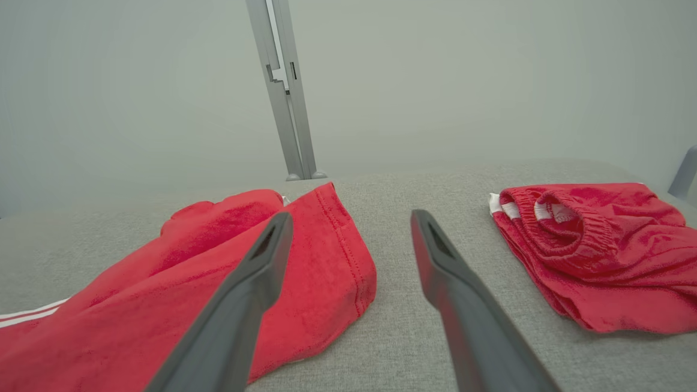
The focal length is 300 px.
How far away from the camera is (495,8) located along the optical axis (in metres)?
0.57

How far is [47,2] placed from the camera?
0.56 meters

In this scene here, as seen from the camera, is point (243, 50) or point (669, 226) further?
point (243, 50)

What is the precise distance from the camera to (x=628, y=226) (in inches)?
8.39

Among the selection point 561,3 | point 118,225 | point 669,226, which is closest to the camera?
point 669,226

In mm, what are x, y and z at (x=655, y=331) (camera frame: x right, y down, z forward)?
(196, 87, 183)

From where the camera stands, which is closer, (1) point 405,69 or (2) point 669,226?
(2) point 669,226

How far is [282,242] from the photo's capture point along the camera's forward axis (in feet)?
0.31

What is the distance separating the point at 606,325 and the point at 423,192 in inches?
8.66

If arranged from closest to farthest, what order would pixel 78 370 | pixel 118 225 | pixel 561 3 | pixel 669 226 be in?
1. pixel 78 370
2. pixel 669 226
3. pixel 118 225
4. pixel 561 3

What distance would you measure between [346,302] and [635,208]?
265 mm

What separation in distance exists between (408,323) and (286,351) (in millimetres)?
88

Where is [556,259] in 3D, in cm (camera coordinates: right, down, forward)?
(15.5, 4.7, 22.2)

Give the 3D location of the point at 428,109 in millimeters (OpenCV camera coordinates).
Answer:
(180, -196, 674)

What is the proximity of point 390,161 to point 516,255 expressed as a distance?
1.646 feet

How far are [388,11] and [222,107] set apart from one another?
41.5 centimetres

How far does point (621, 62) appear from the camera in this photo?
622 mm

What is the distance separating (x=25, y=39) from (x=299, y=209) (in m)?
0.84

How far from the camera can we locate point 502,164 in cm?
43.6

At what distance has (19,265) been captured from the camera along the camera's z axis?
0.32 m

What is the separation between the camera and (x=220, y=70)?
0.63 meters

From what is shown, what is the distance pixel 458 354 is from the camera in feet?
0.23

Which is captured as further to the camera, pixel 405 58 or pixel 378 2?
pixel 405 58
